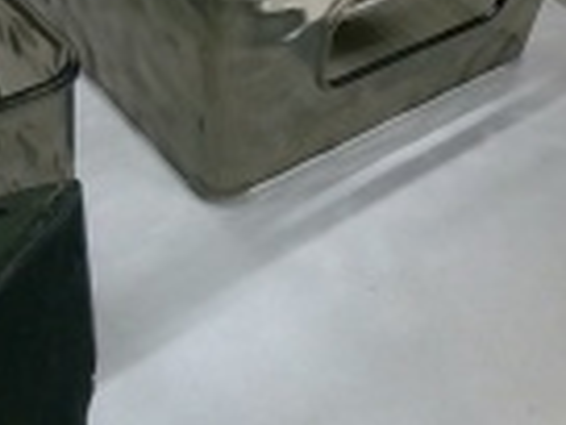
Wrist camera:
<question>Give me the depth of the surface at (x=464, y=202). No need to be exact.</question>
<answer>28 centimeters</answer>
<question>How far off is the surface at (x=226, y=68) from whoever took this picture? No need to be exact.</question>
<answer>23 centimeters</answer>
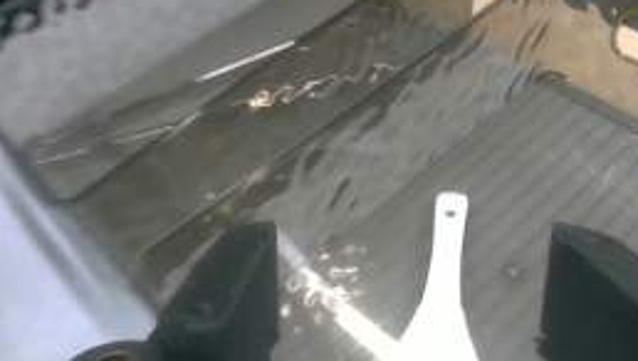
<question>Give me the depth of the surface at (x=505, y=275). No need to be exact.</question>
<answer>24 centimeters</answer>
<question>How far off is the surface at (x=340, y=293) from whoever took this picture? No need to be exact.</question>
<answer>25 centimeters</answer>
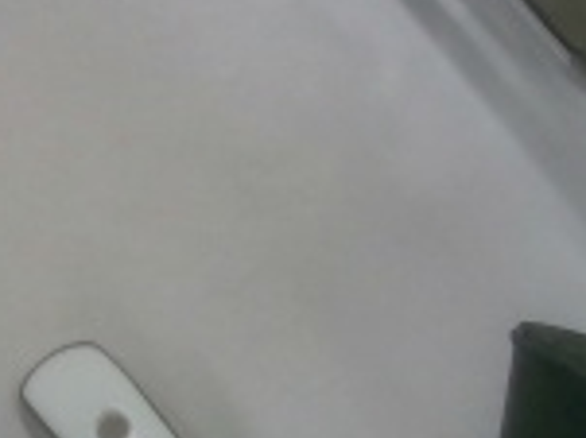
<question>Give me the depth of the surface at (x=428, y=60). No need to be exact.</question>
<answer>20 centimeters</answer>
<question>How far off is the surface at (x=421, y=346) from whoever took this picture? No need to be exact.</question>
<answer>17 centimeters</answer>
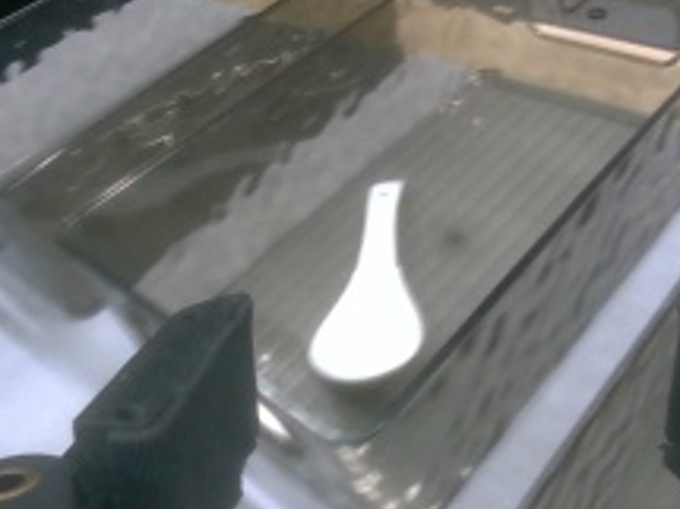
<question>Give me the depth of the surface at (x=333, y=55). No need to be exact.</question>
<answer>32 centimeters</answer>
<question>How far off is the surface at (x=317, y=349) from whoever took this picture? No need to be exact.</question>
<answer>26 centimeters</answer>
